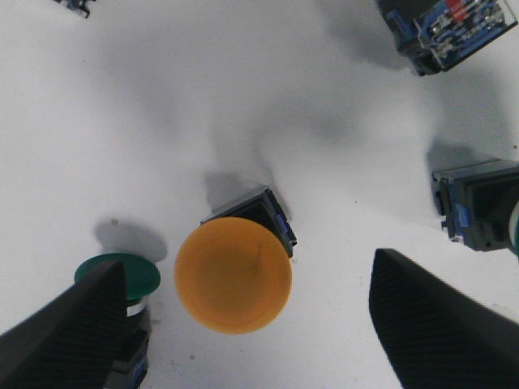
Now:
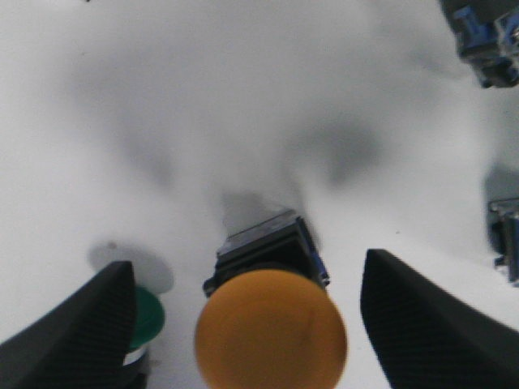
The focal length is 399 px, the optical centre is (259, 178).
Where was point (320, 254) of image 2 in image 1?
[289, 222]
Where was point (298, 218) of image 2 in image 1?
[266, 190]
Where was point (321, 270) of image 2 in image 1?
[284, 229]
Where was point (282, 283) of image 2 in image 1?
[238, 224]
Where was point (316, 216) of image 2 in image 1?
[286, 190]
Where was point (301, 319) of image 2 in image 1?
[252, 250]
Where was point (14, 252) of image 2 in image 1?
[32, 230]
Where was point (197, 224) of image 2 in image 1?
[186, 200]
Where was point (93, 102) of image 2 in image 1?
[95, 100]
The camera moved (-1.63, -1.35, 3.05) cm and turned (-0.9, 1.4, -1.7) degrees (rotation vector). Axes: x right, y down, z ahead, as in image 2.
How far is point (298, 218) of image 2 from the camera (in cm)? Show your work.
In image 1: (266, 190)
Lens distortion: small
Corrected for the turn = (266, 190) rotated by (0.9, -1.4, 1.7) degrees = (256, 184)
Parallax in x = 256 - 298 = -42 px
Pixels from centre = 256 - 259 = -3 px
Depth = (focal length × move right - pixels from centre × move ahead) / parallax = (399 × (-1.63) - (-3) × 3.05) / (-42) = (-650.37 - (-9.15)) / (-42) = -641.22 / (-42) = 15.3 cm
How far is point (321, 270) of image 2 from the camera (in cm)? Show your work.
In image 1: (284, 229)
Lens distortion: small
Corrected for the turn = (284, 229) rotated by (0.9, -1.4, 1.7) degrees = (273, 223)
Parallax in x = 273 - 321 = -48 px
Pixels from centre = 273 - 259 = 14 px
Depth = (focal length × move right - pixels from centre × move ahead) / parallax = (399 × (-1.63) - 14 × 3.05) / (-48) = (-650.37 - 42.7) / (-48) = -693.07 / (-48) = 14.4 cm
